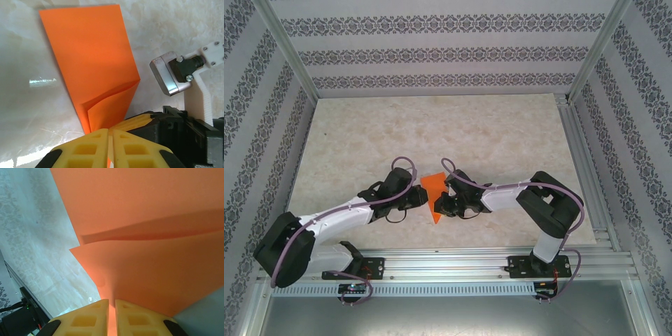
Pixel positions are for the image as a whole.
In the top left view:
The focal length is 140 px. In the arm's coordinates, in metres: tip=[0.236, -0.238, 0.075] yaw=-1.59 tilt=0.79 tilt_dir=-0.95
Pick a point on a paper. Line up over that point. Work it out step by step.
Paper: pixel (91, 59)
Spot straight below the gripper: (71, 116)
Offset right in the picture: about 0.022 m
Offset up in the picture: about 0.062 m
Picture right, in the arm's axes = (cos(yaw), sin(yaw)) = (cos(-1.59), sin(-1.59)) = (-0.019, -1.000)
Picture up, in the arm's axes = (-sin(yaw), cos(yaw)) = (1.000, -0.019)
Move = offset right * picture right + offset up * picture up = 0.022 * (-0.019, -1.000) + 0.062 * (1.000, -0.019) = (0.062, -0.023) m
New position = tip + move = (0.236, -0.238) + (0.062, -0.023) = (0.298, -0.261) m
Distance to move = sqrt(0.062^2 + (-0.023)^2) = 0.066 m
Lined up before the move (within 0.02 m)? 0.066 >= 0.02, so no
